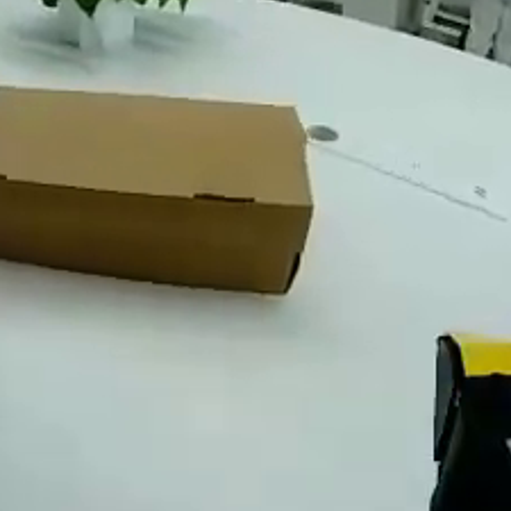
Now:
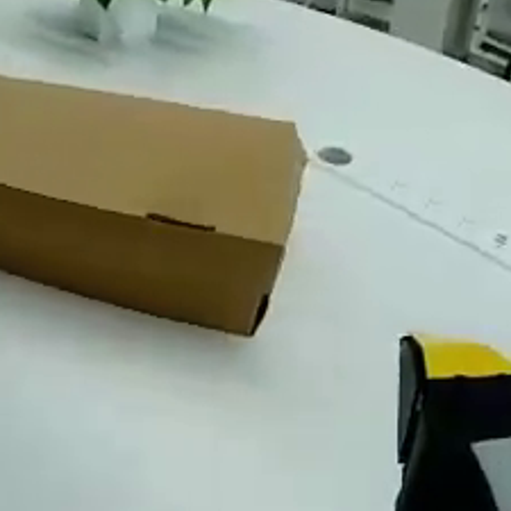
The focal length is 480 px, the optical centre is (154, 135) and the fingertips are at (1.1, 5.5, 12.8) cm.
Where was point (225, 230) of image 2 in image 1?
[264, 200]
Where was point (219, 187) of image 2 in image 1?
[243, 165]
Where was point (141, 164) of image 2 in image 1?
[168, 153]
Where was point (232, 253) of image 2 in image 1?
[268, 220]
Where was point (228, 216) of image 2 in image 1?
[260, 189]
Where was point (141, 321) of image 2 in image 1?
[178, 293]
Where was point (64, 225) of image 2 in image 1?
[104, 216]
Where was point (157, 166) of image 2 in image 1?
[183, 154]
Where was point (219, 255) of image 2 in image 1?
[254, 224]
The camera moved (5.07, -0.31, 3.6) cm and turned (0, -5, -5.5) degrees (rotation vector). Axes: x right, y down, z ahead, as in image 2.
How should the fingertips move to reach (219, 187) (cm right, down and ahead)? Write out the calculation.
Same point in image 1: (243, 165)
Lens distortion: small
With the camera's turn undone = (243, 165) rotated by (0, 5, 5.5) degrees = (284, 176)
Parallax in x = 284 - 219 = 65 px
Pixels from centre = 284 - 154 = 130 px
Depth = (focal length * move right - pixels from centre * move ahead) / parallax = (480 * 5.07 - 130 * 3.6) / 65 = (2433.6 - 468) / 65 = 1965.6 / 65 = 30.2 cm
Right of the camera = (x - centre x) * depth / focal length = (219 - 154) * 30.2 / 480 = 4.1 cm
Down from the camera = (y - centre y) * depth / focal length = (187 - 135) * 30.2 / 480 = 3.3 cm
Offset = (right, down, depth) - fingertips = (4.1, 3.3, 30.2) - (1.1, 5.5, 12.8) = (3.0, -2.2, 17.4) cm
Between the fingers? no
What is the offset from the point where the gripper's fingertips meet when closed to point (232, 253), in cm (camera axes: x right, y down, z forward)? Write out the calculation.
Same point in image 1: (268, 220)
Lens distortion: small
With the camera's turn undone = (268, 220) rotated by (0, 5, 5.5) degrees = (304, 235)
Parallax in x = 304 - 232 = 72 px
Pixels from centre = 304 - 154 = 150 px
Depth = (focal length * move right - pixels from centre * move ahead) / parallax = (480 * 5.07 - 150 * 3.6) / 72 = (2433.6 - 540) / 72 = 1893.6 / 72 = 26.3 cm
Right of the camera ~ 4.4 cm
Down from the camera ~ 6.7 cm
Offset = (right, down, depth) - fingertips = (4.4, 6.7, 26.3) - (1.1, 5.5, 12.8) = (3.3, 1.2, 13.5) cm
Between the fingers? no
